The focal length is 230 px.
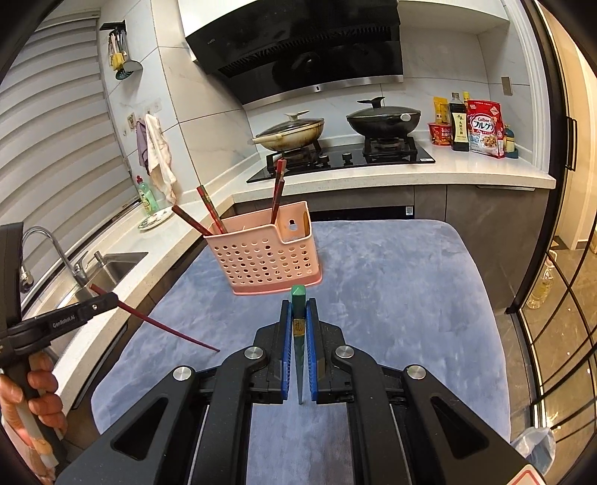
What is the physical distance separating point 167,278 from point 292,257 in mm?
418

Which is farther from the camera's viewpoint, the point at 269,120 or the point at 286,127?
the point at 269,120

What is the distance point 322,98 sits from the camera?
1063 mm

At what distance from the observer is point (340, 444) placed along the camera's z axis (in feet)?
0.656

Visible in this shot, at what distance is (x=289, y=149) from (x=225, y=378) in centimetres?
102.6

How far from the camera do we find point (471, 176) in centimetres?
57.6

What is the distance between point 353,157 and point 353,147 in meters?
0.201

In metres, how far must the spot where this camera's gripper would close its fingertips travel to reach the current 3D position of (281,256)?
0.275

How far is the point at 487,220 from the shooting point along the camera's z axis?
2.124 feet

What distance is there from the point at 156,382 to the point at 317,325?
39.8cm

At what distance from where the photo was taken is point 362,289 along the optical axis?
1.318 feet

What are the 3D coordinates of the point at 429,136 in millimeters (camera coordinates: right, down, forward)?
(703, -623, 1005)

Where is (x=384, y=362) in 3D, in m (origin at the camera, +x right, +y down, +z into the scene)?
(0.117, 0.155, 0.278)

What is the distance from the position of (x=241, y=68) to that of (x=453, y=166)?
1.055m

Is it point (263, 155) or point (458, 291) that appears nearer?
point (458, 291)

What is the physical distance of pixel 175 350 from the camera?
1.198ft

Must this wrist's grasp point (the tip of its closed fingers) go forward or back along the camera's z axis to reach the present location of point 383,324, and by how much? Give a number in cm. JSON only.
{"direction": "forward", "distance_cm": 20.1}

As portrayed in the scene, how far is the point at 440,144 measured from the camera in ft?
2.890

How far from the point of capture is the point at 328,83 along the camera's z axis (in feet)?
3.103

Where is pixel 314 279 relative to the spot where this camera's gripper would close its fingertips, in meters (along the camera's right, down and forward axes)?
(0.027, 0.019, 0.311)

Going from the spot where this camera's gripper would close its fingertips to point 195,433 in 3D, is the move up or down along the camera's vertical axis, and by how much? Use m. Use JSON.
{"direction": "down", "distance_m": 0.019}

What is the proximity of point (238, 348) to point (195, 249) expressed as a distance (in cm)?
45.2

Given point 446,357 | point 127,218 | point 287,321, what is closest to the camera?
point 287,321

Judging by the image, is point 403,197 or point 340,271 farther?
point 403,197

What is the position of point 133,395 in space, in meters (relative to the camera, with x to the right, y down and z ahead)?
(-0.310, 0.270, 0.281)

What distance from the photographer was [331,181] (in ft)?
2.440

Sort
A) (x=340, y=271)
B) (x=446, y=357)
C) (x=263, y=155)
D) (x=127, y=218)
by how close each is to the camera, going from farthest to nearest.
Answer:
1. (x=263, y=155)
2. (x=127, y=218)
3. (x=340, y=271)
4. (x=446, y=357)
